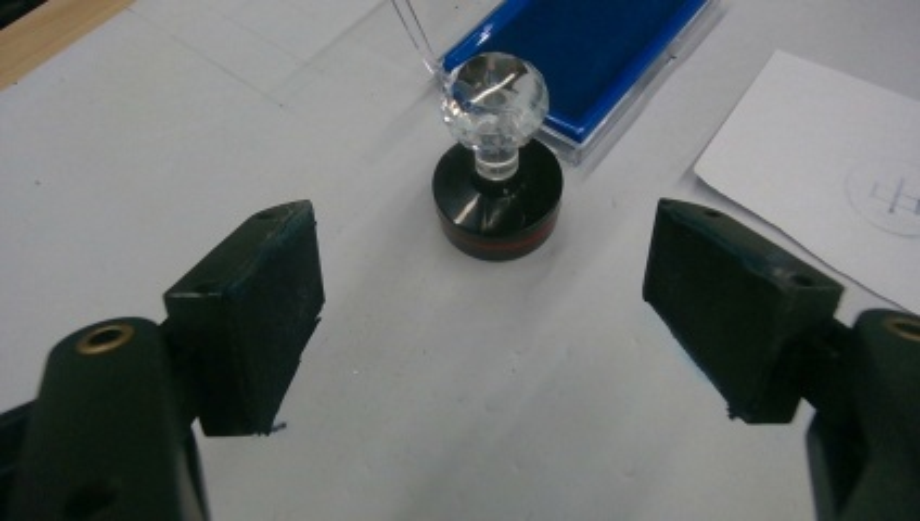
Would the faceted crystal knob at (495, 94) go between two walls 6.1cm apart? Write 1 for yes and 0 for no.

1

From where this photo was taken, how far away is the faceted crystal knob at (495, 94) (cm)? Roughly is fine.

14cm

